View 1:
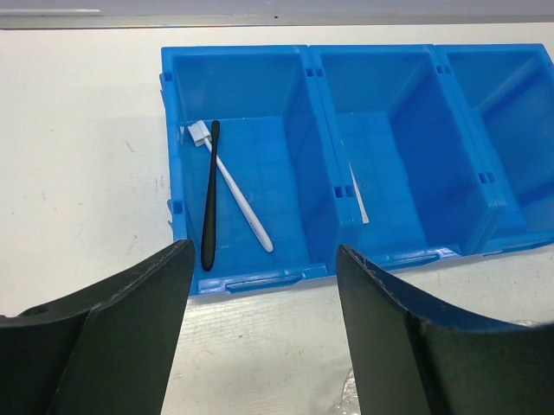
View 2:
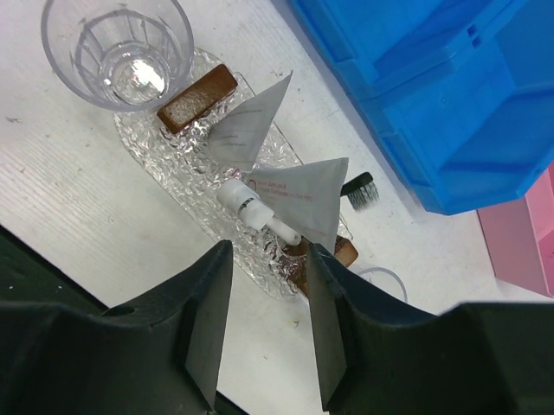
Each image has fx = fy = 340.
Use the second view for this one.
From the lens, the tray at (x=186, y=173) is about 0.31 metres away.
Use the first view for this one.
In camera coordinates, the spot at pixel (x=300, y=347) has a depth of 0.36 metres.
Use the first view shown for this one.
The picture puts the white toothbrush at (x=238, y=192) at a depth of 0.39 metres.
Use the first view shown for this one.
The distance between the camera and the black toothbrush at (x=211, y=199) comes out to 0.39 metres.
